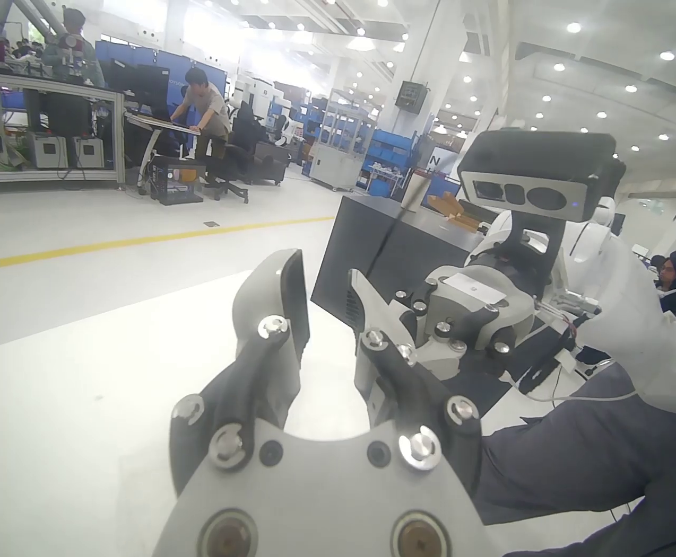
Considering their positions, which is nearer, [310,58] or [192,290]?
[192,290]

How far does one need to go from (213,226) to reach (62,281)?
1.295 metres

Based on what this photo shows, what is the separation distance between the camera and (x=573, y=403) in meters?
0.505

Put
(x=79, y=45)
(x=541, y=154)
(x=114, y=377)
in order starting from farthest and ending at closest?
(x=79, y=45) > (x=114, y=377) > (x=541, y=154)

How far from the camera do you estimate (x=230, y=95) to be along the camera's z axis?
3.902 meters

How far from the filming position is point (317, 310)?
679 millimetres

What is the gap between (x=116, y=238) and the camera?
1.742 metres

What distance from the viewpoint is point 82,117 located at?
200.4 cm

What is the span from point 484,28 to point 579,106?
8.853ft

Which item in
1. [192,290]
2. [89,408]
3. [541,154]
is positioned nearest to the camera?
[541,154]

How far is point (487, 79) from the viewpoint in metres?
5.578

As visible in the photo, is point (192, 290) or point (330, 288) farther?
point (330, 288)

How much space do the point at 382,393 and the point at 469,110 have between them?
7.790m

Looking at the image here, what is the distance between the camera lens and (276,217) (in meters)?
3.161

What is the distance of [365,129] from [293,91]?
197.2cm

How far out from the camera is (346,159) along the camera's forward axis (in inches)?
209.61

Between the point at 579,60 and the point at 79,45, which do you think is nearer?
the point at 79,45

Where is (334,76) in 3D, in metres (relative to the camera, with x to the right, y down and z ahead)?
(-0.090, -4.771, 5.798)

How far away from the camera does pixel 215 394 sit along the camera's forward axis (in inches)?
2.81

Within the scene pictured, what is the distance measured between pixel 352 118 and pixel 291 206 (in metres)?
2.915

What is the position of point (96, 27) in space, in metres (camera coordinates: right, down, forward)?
(-4.032, -4.205, 3.499)

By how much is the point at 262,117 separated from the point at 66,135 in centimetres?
261.5

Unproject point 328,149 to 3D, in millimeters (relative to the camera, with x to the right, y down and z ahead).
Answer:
(-196, -2753, 5353)
